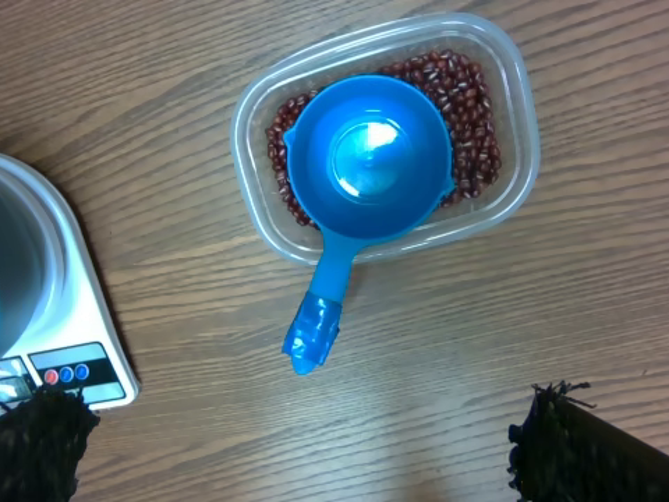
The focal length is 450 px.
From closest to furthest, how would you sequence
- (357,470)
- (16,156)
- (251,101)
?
(251,101) < (16,156) < (357,470)

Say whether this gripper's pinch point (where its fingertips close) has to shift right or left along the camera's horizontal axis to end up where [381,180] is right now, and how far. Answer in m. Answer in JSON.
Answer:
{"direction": "right", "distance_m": 0.033}

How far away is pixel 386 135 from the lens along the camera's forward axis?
0.26 meters

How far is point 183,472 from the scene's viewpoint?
0.39 meters

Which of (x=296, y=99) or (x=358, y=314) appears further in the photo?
(x=358, y=314)

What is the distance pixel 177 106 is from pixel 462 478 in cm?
36.5

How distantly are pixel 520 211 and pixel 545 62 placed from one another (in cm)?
9.7

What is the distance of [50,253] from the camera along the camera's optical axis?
306mm

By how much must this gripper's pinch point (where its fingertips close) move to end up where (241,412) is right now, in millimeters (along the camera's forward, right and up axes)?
(276, -71, -99)

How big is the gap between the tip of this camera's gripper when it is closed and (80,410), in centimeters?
4.7

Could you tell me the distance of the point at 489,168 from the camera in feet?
0.88

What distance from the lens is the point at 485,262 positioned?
1.083ft

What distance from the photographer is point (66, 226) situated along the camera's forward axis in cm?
31.9

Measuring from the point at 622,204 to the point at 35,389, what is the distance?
0.47 metres

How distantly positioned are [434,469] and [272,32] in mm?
354

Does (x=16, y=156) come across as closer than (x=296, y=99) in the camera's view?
No

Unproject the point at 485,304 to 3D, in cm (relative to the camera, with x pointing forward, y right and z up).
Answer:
(33.7, 11.0, -3.9)

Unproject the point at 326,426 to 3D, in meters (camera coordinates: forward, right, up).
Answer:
(0.369, -0.007, -0.143)

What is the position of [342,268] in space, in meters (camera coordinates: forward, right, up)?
(0.253, 0.004, -0.010)

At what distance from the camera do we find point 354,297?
1.121 ft

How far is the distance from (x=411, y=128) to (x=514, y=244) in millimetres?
130

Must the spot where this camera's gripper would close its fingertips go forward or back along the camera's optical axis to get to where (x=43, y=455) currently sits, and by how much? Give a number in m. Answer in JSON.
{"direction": "back", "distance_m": 0.018}

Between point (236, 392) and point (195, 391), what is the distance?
3.4 cm

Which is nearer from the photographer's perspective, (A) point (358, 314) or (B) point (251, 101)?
(B) point (251, 101)

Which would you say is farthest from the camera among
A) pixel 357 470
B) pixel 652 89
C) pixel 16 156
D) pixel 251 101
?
pixel 357 470

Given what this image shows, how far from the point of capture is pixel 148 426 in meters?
0.38

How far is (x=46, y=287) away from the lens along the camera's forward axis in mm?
311
